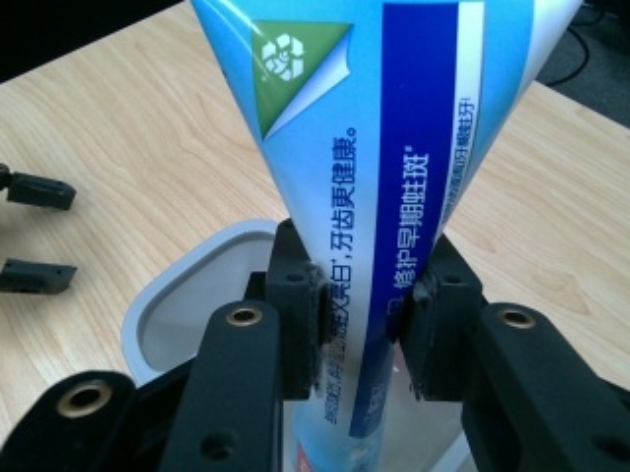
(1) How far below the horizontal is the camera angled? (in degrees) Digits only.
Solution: 57
